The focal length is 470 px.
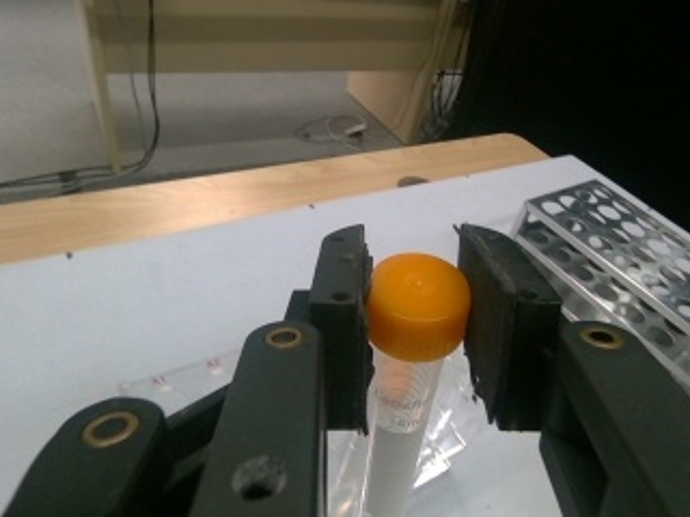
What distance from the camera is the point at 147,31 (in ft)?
4.241

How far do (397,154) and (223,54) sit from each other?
3.555 ft

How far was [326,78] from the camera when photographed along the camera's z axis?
8.180ft

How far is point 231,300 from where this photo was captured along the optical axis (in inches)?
13.44

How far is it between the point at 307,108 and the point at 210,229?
189.3 centimetres

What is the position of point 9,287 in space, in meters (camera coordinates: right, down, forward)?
(-0.224, 0.019, 0.320)

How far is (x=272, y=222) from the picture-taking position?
16.25 inches

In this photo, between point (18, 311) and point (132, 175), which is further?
point (132, 175)

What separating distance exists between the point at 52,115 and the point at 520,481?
6.701 feet

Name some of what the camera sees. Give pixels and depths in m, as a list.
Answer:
- orange cap (419, 304): 0.095 m

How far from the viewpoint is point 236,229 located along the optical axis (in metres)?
0.398

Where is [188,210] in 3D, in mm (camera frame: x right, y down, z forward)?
(-144, -45, 440)

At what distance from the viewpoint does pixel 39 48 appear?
2.204 m

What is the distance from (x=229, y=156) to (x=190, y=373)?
5.114 feet

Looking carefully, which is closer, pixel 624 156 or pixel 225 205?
pixel 225 205

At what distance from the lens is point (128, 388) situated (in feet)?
0.916

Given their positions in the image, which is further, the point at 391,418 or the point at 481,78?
the point at 481,78

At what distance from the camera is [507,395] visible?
0.081 metres
